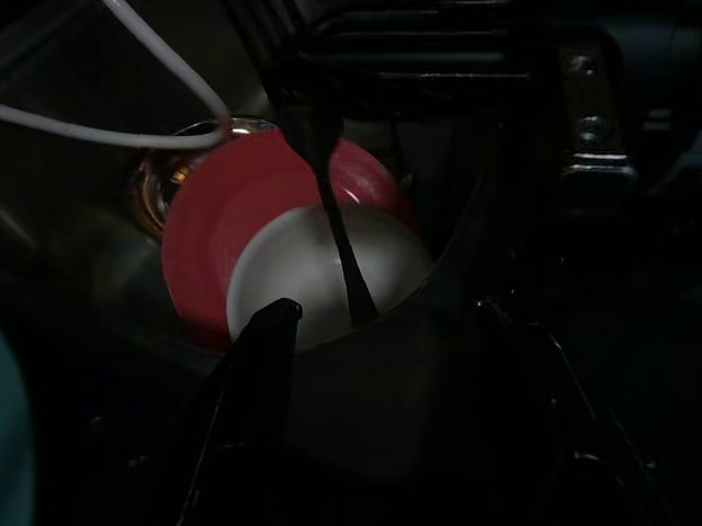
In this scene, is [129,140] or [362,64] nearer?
[362,64]

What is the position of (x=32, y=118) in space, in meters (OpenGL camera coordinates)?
(-0.229, 0.099, -0.316)

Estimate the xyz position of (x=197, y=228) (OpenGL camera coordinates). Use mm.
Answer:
(-127, 24, -364)

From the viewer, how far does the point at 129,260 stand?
41.5 cm

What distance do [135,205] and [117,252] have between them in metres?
0.05

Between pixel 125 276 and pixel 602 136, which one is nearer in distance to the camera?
pixel 602 136

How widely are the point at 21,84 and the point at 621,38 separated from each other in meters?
0.40

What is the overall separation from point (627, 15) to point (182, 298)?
32.9 centimetres

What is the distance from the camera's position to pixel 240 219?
37.4 centimetres

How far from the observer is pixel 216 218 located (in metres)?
0.37

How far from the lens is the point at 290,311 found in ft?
0.34

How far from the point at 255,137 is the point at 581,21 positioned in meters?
0.31

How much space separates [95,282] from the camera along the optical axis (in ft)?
1.26

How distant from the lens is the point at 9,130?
319 millimetres

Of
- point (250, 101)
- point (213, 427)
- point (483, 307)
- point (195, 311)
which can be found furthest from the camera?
point (250, 101)

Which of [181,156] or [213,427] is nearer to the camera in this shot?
[213,427]

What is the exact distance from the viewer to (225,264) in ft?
1.19

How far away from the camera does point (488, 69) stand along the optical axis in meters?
0.10

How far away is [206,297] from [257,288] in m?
0.04

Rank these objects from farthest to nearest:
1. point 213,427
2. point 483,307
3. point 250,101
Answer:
1. point 250,101
2. point 483,307
3. point 213,427

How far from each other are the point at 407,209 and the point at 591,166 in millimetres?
281

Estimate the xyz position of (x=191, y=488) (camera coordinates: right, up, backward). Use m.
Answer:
(-0.022, -0.032, -0.060)

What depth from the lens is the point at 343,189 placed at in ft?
1.25
